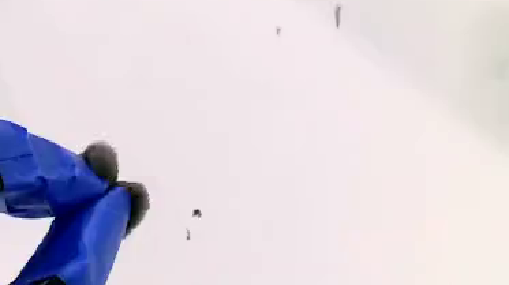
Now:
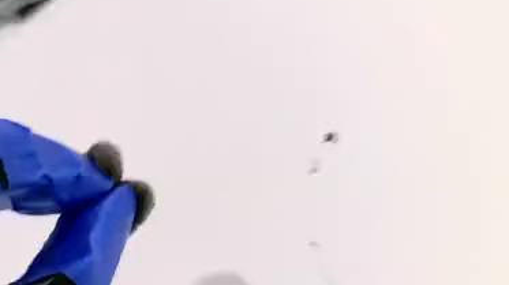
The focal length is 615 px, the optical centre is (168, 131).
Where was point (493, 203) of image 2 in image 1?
[299, 246]
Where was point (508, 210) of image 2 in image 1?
[308, 250]
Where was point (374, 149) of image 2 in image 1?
[226, 214]
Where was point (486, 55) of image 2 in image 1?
[286, 146]
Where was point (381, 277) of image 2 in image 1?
out of view
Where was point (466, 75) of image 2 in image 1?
[276, 161]
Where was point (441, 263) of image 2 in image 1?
out of view
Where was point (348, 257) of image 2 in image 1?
out of view
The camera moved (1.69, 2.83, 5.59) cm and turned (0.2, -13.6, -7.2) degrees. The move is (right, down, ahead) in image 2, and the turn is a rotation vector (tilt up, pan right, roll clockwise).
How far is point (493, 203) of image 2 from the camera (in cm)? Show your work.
Match in image 1: (299, 246)
Lens distortion: small
Without the rotation = (299, 246) rotated by (-0.2, 13.6, 7.2) degrees = (445, 284)
Disparity in y = 284 - 203 = 81 px
Pixels from centre = 284 - 131 = 153 px
Depth = (focal length * move down - pixels from centre * move ahead) / disparity = (615 * 2.83 - 153 * 5.59) / 81 = (1740.45 - 855.27) / 81 = 885.18 / 81 = 10.9 cm
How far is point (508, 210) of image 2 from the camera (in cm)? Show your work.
Match in image 1: (308, 250)
Lens distortion: small
Without the rotation = (308, 250) rotated by (-0.2, 13.6, 7.2) degrees = (455, 290)
Disparity in y = 290 - 210 = 80 px
Pixels from centre = 290 - 131 = 159 px
Depth = (focal length * move down - pixels from centre * move ahead) / disparity = (615 * 2.83 - 159 * 5.59) / 80 = (1740.45 - 888.81) / 80 = 851.64 / 80 = 10.6 cm
